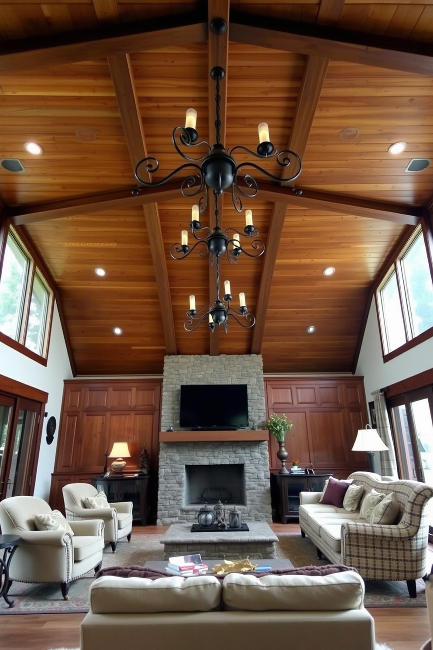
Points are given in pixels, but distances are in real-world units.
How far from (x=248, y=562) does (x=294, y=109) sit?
14.3ft

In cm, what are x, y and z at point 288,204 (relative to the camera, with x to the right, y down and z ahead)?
(99, -166, 523)

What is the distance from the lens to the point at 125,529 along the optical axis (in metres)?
5.18

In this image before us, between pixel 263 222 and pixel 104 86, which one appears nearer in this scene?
pixel 104 86

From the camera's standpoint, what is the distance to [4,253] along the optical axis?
5312 millimetres

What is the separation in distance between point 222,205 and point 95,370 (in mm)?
4628

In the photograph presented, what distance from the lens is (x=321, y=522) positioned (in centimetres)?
429

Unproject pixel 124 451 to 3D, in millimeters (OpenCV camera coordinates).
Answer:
(-1661, 2292, 6859)

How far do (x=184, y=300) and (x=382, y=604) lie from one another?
16.7ft

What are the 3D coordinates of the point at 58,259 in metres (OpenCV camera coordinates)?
(-2.65, -1.10, 6.38)

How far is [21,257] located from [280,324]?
185 inches

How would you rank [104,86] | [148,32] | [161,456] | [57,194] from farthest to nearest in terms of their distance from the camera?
1. [161,456]
2. [57,194]
3. [104,86]
4. [148,32]

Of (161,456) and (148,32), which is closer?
(148,32)

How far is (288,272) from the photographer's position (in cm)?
659

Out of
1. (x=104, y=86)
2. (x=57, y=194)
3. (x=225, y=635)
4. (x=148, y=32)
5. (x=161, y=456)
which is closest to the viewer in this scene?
(x=225, y=635)

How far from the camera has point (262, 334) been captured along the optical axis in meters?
7.30

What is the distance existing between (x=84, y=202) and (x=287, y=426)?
5.10m

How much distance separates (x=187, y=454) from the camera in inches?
274

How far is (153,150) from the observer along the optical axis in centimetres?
460

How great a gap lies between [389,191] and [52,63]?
4137mm

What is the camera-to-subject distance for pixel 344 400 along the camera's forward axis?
7.64 m

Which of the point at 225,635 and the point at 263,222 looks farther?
the point at 263,222

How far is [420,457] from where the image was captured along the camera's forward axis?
5.56m
